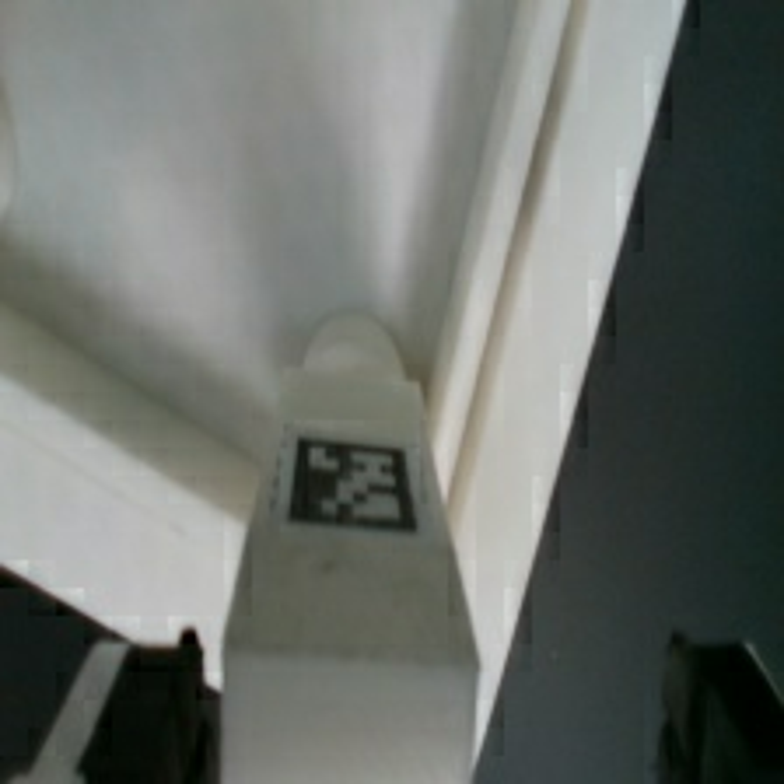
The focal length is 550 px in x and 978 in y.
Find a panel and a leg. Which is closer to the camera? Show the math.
Panel: pixel (211, 211), depth: about 15.1 cm
Leg: pixel (348, 561), depth: about 7.5 cm
Depths: 7.5 < 15.1
Closer to the camera: leg
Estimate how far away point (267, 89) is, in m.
0.147
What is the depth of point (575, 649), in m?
0.178
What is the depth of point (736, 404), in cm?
17.0
